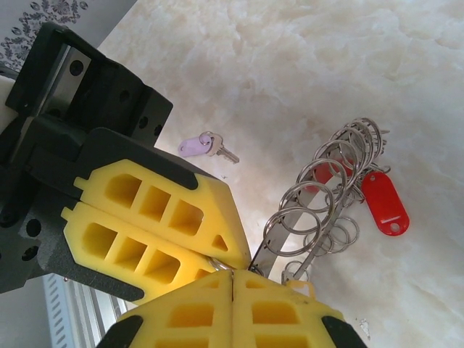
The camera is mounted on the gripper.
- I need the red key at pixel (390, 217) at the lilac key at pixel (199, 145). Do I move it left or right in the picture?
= left
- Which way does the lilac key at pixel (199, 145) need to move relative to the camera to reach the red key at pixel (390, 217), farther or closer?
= closer
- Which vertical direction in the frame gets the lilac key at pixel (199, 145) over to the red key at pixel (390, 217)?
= down
